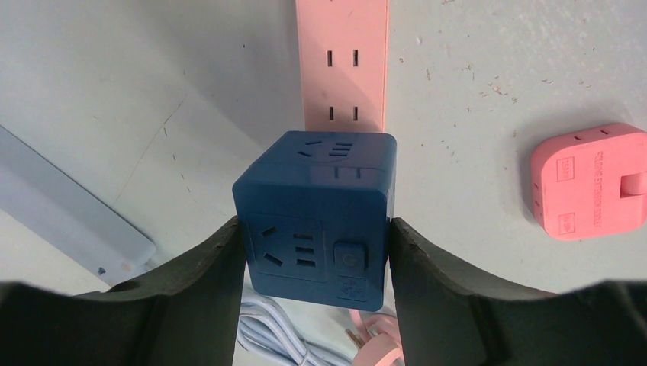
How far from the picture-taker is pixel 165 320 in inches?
2.54

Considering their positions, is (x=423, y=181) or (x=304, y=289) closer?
(x=304, y=289)

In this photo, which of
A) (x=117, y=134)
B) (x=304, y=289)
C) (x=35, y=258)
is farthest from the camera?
(x=35, y=258)

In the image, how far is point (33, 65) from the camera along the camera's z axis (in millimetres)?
218

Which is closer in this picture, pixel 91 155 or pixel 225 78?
pixel 225 78

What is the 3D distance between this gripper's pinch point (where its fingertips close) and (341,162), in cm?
3.5

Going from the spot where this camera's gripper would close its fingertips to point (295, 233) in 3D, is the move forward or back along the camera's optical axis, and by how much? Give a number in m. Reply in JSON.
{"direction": "back", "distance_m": 0.026}

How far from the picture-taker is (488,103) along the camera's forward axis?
0.187 m

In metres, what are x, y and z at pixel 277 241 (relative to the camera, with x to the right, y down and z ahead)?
(-0.019, 0.023, 0.128)

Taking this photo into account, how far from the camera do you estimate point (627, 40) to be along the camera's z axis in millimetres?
163

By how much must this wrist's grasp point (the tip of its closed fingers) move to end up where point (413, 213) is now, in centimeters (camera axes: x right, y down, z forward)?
(6.2, 0.2, 7.9)

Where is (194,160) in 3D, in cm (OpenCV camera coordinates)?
(-9.4, -1.6, 23.4)

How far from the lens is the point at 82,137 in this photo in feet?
0.784

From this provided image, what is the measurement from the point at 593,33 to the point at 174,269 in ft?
0.703

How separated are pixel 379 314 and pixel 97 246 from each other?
229mm

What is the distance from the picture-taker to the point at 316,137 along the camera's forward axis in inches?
6.01

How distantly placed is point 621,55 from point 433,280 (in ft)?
0.563

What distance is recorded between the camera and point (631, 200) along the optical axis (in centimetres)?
18.5

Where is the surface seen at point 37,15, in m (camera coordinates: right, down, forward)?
(-0.178, -0.103, 0.201)

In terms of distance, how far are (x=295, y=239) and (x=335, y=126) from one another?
0.075m

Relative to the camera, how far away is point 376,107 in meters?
0.168

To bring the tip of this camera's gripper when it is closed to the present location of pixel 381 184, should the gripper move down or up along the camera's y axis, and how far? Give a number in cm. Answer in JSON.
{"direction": "up", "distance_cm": 1.9}

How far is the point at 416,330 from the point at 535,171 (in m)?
0.142

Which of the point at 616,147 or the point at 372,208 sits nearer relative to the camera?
the point at 372,208

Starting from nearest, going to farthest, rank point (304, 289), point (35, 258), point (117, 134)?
1. point (304, 289)
2. point (117, 134)
3. point (35, 258)

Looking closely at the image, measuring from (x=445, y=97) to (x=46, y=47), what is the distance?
0.253 m

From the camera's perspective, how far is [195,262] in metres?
0.093
